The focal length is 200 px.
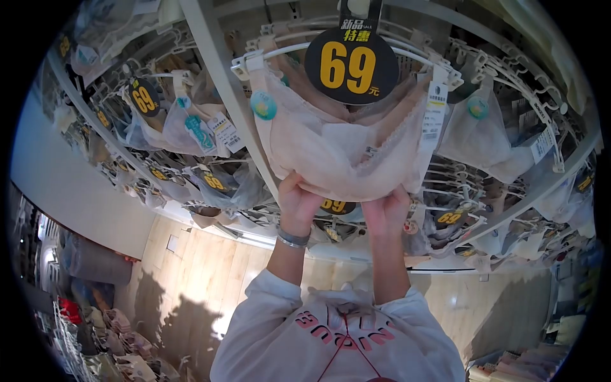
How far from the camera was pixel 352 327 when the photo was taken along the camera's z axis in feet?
0.926

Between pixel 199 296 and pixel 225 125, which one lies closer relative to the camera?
pixel 225 125

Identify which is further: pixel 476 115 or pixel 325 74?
pixel 476 115

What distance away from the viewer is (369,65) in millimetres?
159

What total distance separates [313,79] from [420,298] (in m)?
0.448

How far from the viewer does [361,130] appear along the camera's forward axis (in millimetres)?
259

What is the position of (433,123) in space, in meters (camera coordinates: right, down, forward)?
(0.150, -0.089, 0.189)

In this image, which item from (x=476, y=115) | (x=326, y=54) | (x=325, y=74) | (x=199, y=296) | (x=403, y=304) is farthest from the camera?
(x=199, y=296)

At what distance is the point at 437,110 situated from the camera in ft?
0.587

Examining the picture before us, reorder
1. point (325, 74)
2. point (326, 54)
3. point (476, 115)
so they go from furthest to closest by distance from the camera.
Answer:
1. point (476, 115)
2. point (325, 74)
3. point (326, 54)

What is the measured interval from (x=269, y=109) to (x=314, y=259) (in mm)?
1389

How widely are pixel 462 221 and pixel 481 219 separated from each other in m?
0.072

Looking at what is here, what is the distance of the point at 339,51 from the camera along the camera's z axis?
15.4 centimetres

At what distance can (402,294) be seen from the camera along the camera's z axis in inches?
13.39

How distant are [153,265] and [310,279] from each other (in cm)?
173.8

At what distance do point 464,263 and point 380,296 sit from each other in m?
0.886

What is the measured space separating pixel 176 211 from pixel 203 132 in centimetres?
176.4

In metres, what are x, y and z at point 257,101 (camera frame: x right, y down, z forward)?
(-0.062, -0.116, 0.210)

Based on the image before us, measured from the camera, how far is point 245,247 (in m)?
1.673

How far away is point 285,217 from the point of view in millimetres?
328

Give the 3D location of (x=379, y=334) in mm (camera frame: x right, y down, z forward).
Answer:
(114, 223, 247)

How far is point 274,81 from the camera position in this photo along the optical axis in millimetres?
184

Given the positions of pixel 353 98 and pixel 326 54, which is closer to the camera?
pixel 326 54
